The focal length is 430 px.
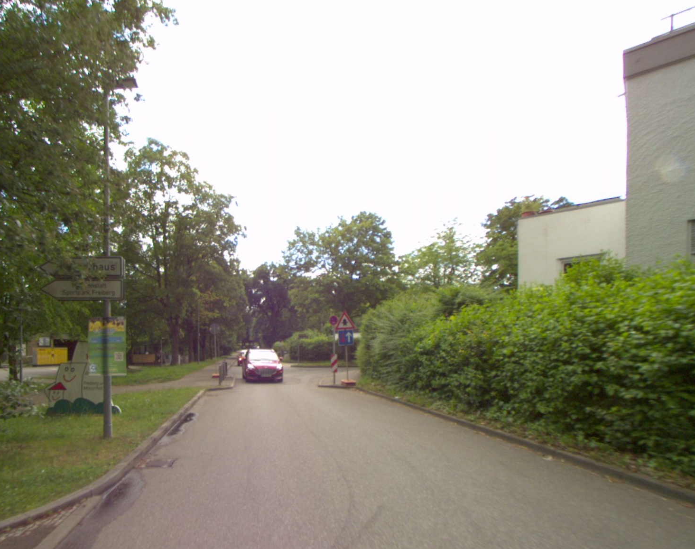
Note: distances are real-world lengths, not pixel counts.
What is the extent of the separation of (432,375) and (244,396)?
276 inches

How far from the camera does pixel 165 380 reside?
68.3 ft

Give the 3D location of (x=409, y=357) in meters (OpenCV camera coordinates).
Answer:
(1.64, 2.38, 12.73)

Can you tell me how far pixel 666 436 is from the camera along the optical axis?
5281mm

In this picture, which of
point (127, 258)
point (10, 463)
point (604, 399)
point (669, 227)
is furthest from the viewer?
point (127, 258)

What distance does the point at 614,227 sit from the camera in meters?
15.0

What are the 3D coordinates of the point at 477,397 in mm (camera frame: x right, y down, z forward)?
(2414, 2401, 8793)

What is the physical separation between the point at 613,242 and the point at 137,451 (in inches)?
567

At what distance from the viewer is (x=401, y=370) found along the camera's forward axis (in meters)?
13.4

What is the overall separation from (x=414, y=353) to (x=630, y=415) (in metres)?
6.78

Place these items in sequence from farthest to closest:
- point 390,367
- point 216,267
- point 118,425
point 216,267, point 390,367, point 118,425

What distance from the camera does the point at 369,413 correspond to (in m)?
10.7

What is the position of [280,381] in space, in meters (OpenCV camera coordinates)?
(-3.46, 5.37, 21.31)

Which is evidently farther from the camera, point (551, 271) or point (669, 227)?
point (551, 271)

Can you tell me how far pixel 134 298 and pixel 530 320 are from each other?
3329 cm

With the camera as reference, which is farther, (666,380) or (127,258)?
(127,258)

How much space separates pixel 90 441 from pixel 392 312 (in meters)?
11.3

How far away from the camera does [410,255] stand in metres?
46.1

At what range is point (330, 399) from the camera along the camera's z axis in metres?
13.7

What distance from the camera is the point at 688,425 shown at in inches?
199

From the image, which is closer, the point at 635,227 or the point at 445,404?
the point at 445,404

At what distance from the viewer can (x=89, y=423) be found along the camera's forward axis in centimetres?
810

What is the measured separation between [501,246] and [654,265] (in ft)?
108
